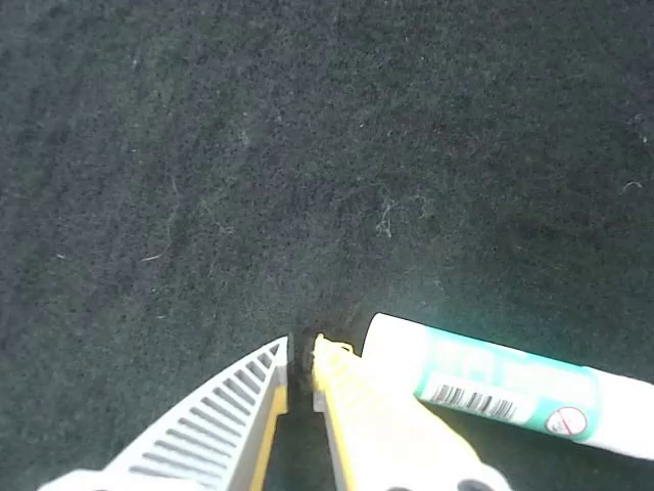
Operator: How far into the scene is pixel (309,146), counting from the camera?
Robot: Around 0.146 m.
Operator: Quick one: depth of pixel (571,84)?
Robot: Around 0.153 m.
Operator: Can you tell how far pixel (489,41) is from the camera?
Robot: Around 0.153 m.
